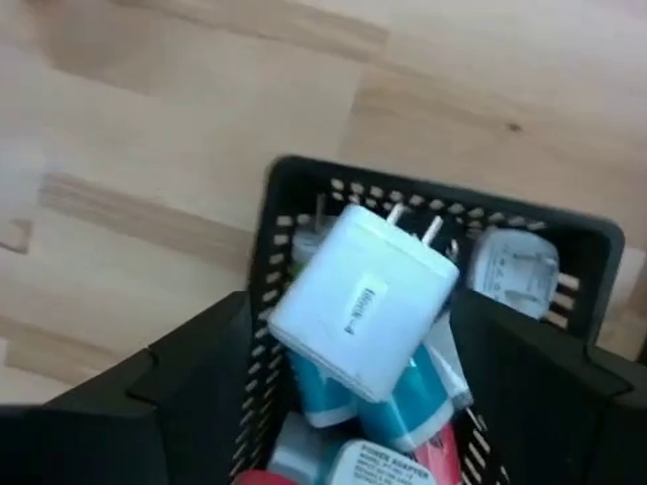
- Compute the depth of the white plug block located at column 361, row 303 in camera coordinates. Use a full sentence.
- Looking through the camera, the white plug block located at column 361, row 303 is about 5.2 inches away.
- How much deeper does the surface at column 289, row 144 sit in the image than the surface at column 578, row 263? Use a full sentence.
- The surface at column 289, row 144 sits deeper in the scene than the surface at column 578, row 263, by 1.8 inches.
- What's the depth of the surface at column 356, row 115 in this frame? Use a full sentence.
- In this image, the depth of the surface at column 356, row 115 is roughly 7.4 inches.
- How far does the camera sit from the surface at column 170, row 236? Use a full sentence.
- Measured from the camera, the surface at column 170, row 236 is 7.9 inches away.
